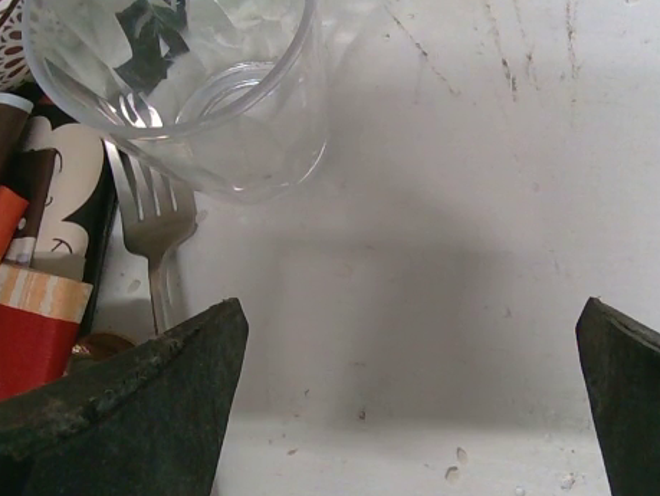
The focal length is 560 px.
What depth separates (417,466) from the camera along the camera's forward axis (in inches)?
6.81

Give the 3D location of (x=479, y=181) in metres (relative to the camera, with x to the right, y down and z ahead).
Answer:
(0.053, -0.024, 0.196)

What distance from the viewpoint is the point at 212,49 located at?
0.22 metres

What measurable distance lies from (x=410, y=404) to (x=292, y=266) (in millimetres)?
62

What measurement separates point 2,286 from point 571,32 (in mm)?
221

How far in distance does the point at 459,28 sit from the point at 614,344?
0.490 ft

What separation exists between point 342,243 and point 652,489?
125 millimetres

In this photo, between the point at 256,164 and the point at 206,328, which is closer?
the point at 206,328

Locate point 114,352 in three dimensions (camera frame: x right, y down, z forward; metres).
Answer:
(-0.068, 0.033, 0.185)

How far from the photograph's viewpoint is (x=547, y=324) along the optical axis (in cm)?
17.8

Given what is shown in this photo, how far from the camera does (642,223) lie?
0.595ft

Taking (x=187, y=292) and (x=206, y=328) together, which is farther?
(x=187, y=292)

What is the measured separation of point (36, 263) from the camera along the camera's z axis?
7.72 inches

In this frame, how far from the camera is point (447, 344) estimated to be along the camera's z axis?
0.598 feet

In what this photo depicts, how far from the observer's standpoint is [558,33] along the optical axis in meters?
0.21

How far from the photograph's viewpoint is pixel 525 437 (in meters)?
0.17

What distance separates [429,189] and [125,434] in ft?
0.46

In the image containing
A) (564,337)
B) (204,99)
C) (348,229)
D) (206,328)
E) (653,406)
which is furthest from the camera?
(204,99)

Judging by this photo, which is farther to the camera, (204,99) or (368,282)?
(204,99)

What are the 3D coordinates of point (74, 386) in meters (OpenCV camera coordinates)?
(-0.040, 0.021, 0.090)

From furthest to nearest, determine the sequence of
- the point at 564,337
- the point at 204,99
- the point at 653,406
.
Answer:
the point at 204,99 → the point at 564,337 → the point at 653,406

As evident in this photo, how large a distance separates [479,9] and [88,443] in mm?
205

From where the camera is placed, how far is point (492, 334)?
0.18 metres
